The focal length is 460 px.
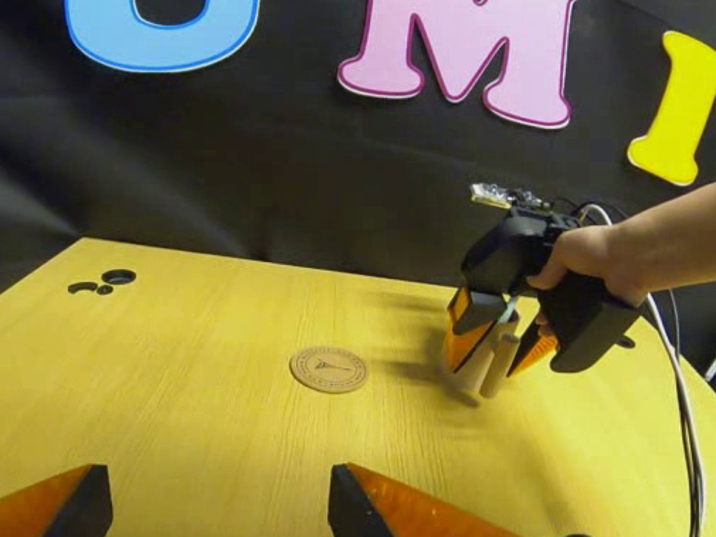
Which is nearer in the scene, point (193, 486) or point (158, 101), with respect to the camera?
point (193, 486)

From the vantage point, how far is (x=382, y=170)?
0.674 metres

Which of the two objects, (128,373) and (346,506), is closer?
(346,506)

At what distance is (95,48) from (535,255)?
0.618 metres

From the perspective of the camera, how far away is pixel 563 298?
0.346 metres

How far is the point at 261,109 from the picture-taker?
60.3 cm

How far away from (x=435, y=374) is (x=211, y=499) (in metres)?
0.320

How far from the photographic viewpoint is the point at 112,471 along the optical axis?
293 mm

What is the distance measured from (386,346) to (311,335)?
100mm

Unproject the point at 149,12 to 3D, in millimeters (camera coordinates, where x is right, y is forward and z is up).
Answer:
(-253, 480, 406)

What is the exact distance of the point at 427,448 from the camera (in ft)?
1.342

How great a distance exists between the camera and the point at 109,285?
0.586 meters

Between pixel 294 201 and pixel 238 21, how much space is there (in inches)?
12.62

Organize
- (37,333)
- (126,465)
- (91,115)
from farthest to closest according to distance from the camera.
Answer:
(91,115) → (37,333) → (126,465)

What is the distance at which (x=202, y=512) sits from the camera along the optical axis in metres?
0.283

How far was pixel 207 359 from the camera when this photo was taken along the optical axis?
480 millimetres

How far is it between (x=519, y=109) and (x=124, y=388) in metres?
0.677

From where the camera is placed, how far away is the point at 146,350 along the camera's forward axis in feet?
1.518

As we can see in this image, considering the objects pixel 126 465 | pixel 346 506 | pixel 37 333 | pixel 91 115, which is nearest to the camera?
pixel 346 506

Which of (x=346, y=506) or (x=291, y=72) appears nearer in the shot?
(x=346, y=506)

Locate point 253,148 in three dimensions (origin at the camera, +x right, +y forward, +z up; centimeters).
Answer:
(-14.8, 63.6, 20.3)

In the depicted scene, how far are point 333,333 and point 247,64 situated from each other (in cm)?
43.4

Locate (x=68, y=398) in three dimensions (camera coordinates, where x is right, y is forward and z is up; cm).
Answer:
(-26.8, 35.2, -14.6)
